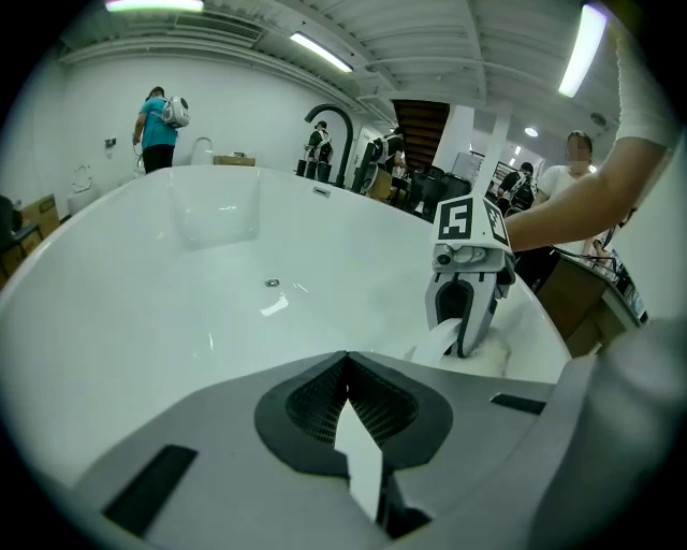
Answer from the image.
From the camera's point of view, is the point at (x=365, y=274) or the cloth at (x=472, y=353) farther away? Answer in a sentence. When the cloth at (x=472, y=353) and the point at (x=365, y=274) are compared by camera distance, the farther is the point at (x=365, y=274).
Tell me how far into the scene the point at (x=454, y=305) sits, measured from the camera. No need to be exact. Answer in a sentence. The estimated depth of the point at (x=454, y=305) from the camera is 20 centimetres.
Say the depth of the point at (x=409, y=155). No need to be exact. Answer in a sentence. Seen from the camera, the point at (x=409, y=155) lies at a depth of 383 centimetres.
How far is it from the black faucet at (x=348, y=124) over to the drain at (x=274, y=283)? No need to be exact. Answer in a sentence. The actual distance between the black faucet at (x=348, y=124) and the drain at (x=274, y=283) is close to 71 centimetres.
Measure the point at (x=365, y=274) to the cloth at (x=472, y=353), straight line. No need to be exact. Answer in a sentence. A string stretched from the point at (x=365, y=274) to the cloth at (x=472, y=353) would measure 41 centimetres.
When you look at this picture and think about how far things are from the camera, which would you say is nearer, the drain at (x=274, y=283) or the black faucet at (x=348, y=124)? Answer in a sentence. For the drain at (x=274, y=283) versus the black faucet at (x=348, y=124), closer to the camera is the black faucet.
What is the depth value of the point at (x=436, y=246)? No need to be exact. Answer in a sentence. The z-distance from the camera to the point at (x=436, y=246) is 21 centimetres.
